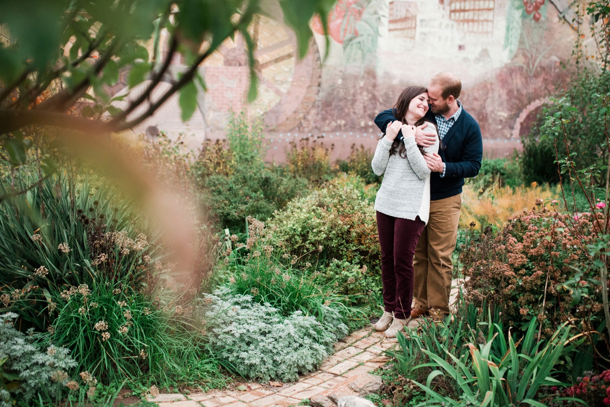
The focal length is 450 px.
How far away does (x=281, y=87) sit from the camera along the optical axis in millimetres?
11188

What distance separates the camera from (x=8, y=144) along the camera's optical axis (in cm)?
112

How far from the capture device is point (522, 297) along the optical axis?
2799mm

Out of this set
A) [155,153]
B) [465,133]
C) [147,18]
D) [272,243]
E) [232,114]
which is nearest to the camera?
[147,18]

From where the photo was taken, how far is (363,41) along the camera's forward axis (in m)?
11.7

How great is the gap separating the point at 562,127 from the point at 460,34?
10613mm

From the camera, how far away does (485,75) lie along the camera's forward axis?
1244 centimetres

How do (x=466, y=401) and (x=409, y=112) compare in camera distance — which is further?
(x=409, y=112)

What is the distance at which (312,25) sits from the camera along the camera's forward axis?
0.61 meters

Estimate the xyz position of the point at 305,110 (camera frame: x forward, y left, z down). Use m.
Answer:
(11.45, -0.02, -2.37)

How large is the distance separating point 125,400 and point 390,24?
37.6 ft

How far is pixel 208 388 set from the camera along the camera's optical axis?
2.91 m

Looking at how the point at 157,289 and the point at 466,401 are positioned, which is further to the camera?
the point at 157,289

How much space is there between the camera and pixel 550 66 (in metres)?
12.8

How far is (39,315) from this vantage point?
2969 millimetres

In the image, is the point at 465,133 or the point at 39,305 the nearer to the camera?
the point at 39,305

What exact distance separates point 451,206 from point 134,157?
10.9ft

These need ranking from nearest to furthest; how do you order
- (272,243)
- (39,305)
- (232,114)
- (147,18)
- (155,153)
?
(147,18), (39,305), (272,243), (155,153), (232,114)

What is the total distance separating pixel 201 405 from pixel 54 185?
194 centimetres

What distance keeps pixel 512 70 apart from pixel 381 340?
1143cm

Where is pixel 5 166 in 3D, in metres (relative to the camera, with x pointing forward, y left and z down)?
(4.09, 2.74, -0.34)

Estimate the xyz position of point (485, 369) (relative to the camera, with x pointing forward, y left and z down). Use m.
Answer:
(2.29, -0.92, 0.85)

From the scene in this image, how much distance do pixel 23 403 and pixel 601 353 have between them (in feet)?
10.9
